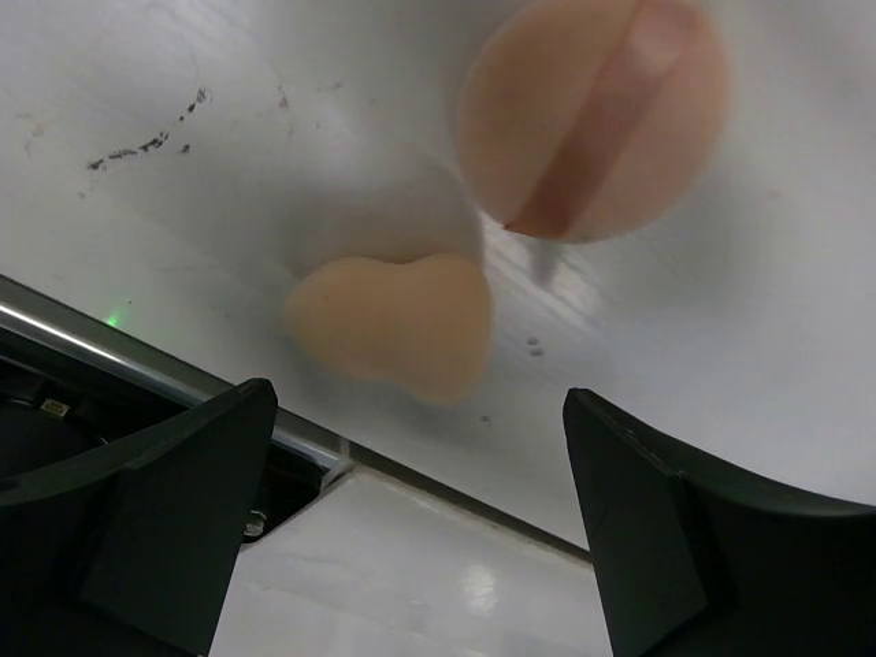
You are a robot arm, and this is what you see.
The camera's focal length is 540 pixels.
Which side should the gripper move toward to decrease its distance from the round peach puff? right
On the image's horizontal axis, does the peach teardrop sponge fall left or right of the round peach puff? left
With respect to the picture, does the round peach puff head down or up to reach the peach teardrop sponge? down
